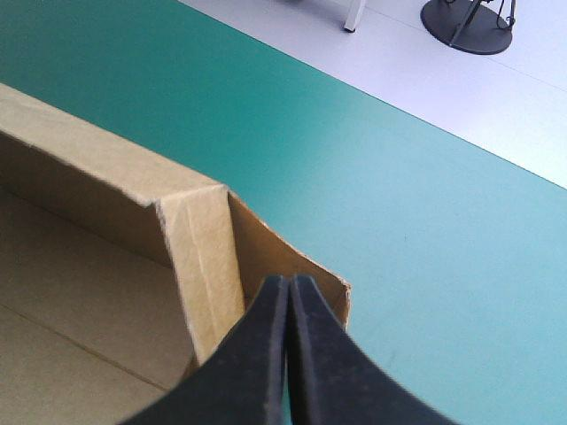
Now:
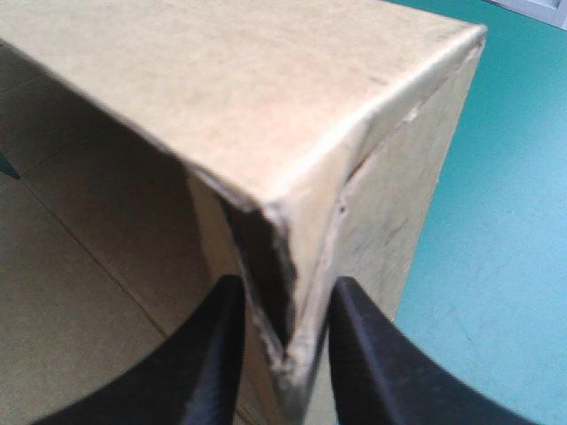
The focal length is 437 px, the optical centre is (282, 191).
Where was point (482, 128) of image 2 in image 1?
[260, 152]
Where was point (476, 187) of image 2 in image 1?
[256, 188]
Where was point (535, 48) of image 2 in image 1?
[291, 93]
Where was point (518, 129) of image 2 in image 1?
[280, 150]
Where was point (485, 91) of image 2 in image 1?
[262, 126]
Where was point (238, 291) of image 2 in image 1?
on the gripper
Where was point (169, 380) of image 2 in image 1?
on the gripper
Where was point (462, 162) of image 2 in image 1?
[249, 174]
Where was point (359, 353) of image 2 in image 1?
on the gripper
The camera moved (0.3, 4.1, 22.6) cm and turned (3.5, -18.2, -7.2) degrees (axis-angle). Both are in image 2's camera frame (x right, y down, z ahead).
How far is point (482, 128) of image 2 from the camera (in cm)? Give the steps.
In image 1: (260, 152)
Lens distortion: small
Corrected for the turn = (260, 152) rotated by (-3.5, 18.2, 7.2) degrees = (405, 184)
Parallax in x = 405 - 482 = -77 px
Pixels from centre = 405 - 282 = 123 px
Depth = (focal length * move right - pixels from centre * move ahead) / parallax = (437 * 0.3 - 123 * 22.6) / (-77) = (131.1 - 2779.8) / (-77) = -2648.7 / (-77) = 34.4 cm
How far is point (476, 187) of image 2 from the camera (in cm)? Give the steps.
In image 1: (256, 188)
Lens distortion: small
Corrected for the turn = (256, 188) rotated by (-3.5, 18.2, 7.2) degrees = (396, 221)
Parallax in x = 396 - 476 = -80 px
Pixels from centre = 396 - 282 = 114 px
Depth = (focal length * move right - pixels from centre * move ahead) / parallax = (437 * 0.3 - 114 * 22.6) / (-80) = (131.1 - 2576.4) / (-80) = -2445.3 / (-80) = 30.6 cm
